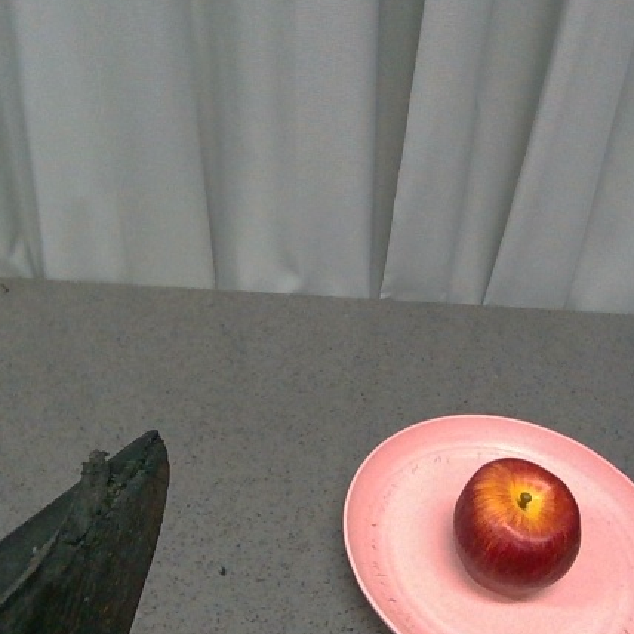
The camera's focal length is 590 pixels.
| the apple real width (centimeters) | 7 |
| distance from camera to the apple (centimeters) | 35 |
